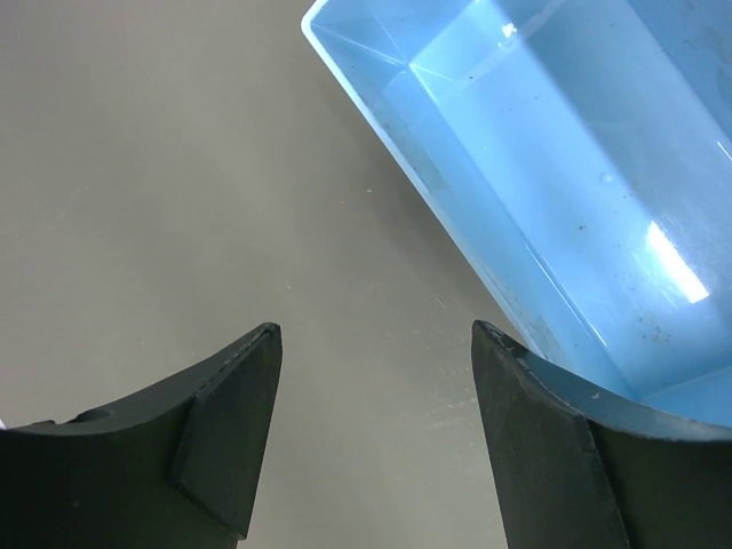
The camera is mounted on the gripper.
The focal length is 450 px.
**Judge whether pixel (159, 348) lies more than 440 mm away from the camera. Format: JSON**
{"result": false}

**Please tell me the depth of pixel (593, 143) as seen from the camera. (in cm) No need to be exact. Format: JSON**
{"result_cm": 16}

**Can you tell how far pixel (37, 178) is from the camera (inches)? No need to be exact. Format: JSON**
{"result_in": 11}

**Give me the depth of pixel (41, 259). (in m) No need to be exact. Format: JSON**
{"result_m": 0.30}

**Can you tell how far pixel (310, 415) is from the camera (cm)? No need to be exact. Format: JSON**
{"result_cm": 24}

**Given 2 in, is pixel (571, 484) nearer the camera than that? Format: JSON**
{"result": false}

